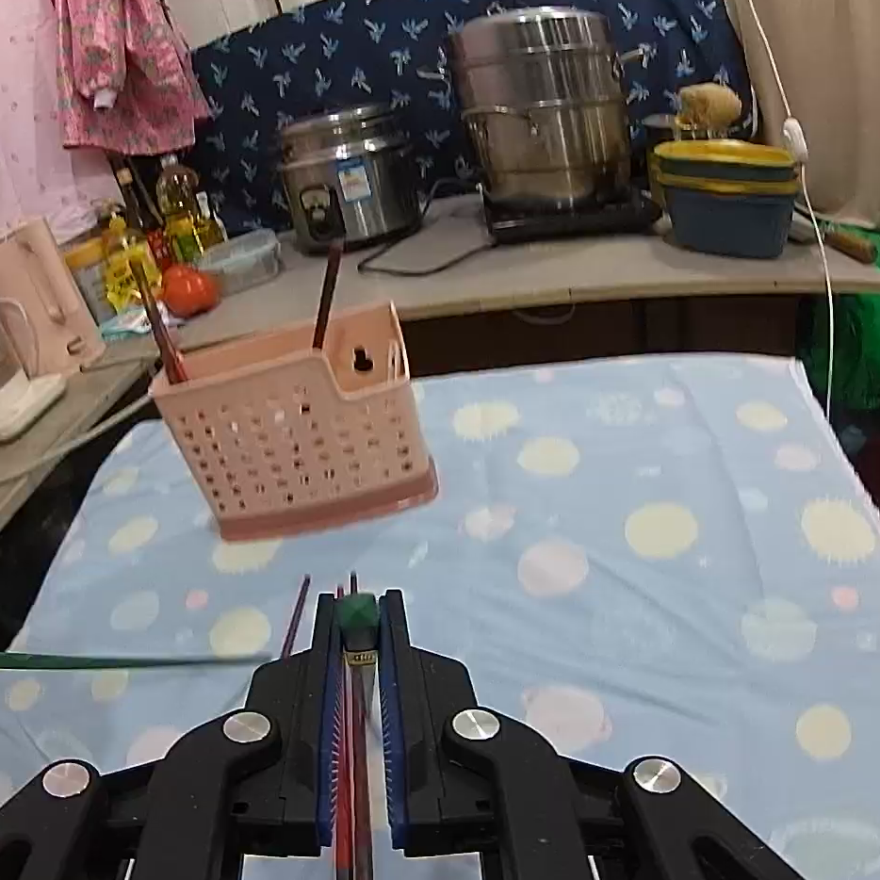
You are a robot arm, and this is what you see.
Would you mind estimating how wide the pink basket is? About 182 mm across.
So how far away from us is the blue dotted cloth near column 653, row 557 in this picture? Estimated at 345 mm.
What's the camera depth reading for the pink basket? It's roughly 423 mm from the lens.
